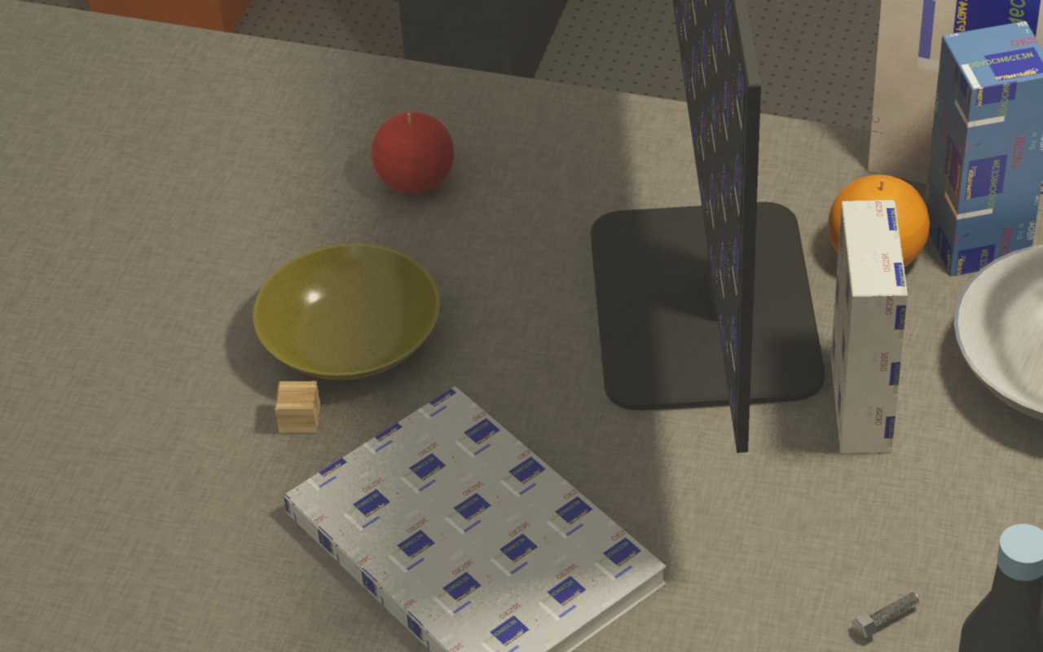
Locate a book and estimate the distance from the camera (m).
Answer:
(473, 536), 1.728 m

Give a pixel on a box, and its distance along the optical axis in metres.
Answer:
(986, 146), 1.830 metres

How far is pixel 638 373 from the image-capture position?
6.068 feet

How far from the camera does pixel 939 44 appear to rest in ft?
6.221

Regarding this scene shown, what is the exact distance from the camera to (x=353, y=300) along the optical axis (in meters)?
1.928

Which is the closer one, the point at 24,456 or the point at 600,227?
the point at 24,456

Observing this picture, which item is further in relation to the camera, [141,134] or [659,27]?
[659,27]

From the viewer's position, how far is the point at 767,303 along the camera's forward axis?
189.7cm

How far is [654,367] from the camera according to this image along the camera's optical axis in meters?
1.854

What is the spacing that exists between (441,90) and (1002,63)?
533 millimetres

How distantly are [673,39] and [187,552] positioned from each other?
1674mm

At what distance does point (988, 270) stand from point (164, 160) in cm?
70.7

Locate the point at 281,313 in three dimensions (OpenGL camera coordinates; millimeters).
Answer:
(-190, 10, -1904)

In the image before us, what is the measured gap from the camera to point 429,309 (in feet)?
6.193

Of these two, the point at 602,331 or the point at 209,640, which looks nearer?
the point at 209,640

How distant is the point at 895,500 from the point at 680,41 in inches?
16.50

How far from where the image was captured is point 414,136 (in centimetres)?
197.8

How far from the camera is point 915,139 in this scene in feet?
6.472

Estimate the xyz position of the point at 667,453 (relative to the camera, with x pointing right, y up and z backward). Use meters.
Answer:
(0.110, -0.096, -1.804)
